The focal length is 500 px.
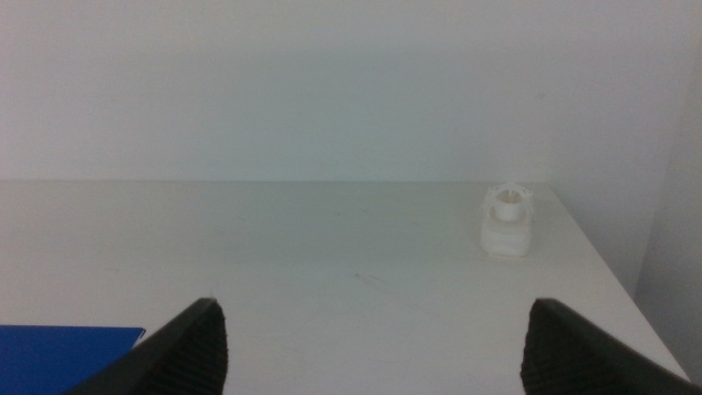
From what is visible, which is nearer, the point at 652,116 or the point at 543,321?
the point at 543,321

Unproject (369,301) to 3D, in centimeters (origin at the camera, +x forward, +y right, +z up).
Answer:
(42.0, 1.6, -8.7)

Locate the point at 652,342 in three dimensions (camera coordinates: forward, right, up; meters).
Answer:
(0.370, 0.221, -0.106)

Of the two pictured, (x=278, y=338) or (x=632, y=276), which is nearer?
(x=278, y=338)

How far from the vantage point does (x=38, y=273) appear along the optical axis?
480 mm

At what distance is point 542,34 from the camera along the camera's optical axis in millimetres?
578

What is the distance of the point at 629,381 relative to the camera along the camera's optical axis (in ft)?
0.265

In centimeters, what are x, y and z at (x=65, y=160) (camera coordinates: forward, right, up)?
(67.1, -38.5, 4.9)

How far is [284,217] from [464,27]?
0.300m

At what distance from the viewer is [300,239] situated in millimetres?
523

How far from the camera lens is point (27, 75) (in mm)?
626

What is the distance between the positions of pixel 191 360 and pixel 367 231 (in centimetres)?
44.2

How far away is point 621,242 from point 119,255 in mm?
623

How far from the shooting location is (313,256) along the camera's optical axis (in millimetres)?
491

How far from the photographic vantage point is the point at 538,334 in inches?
4.36

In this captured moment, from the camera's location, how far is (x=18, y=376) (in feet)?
1.139

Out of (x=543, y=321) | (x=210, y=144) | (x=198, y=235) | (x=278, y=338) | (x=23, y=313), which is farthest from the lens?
(x=210, y=144)

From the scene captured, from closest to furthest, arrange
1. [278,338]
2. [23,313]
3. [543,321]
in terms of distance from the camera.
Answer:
[543,321], [278,338], [23,313]

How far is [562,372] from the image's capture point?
10.0cm

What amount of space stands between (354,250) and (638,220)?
0.410 metres

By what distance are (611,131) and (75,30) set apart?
26.00 inches

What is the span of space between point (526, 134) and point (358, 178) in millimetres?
218

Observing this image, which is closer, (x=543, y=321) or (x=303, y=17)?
(x=543, y=321)
